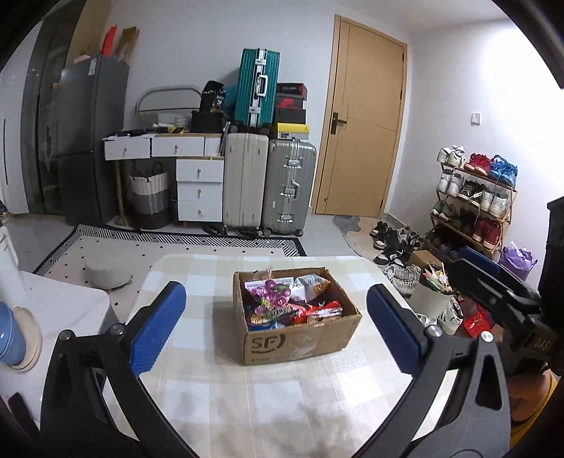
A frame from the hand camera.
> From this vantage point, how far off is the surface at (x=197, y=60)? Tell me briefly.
Somewhere near 1.76 m.
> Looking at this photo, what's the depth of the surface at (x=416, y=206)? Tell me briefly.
2.50 m.
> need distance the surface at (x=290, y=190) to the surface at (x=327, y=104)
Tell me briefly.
1.29 m
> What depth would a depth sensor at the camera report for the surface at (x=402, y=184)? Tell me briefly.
Close to 2.81 m.
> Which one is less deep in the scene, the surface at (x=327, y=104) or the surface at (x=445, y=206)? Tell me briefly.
The surface at (x=445, y=206) is closest.
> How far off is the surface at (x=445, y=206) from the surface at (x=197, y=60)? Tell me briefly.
The distance is about 3.05 m.
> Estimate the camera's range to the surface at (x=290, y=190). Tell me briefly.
It's about 2.01 m away.
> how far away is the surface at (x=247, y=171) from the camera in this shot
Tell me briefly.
Its depth is about 1.88 m.
